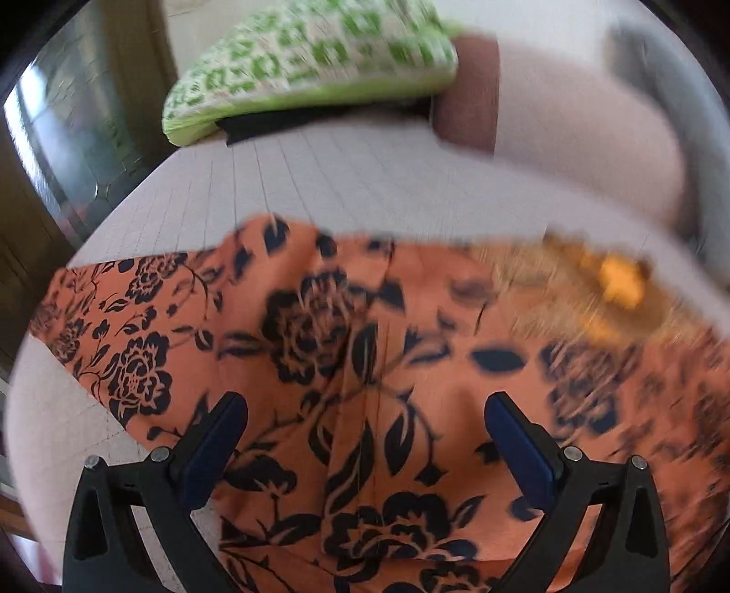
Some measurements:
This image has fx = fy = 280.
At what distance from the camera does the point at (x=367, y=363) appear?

Roughly 14.9 centimeters.

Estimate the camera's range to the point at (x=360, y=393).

14.0 centimeters.

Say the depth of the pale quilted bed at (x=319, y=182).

Depth: 27.8 centimeters.

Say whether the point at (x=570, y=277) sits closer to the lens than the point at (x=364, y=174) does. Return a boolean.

True

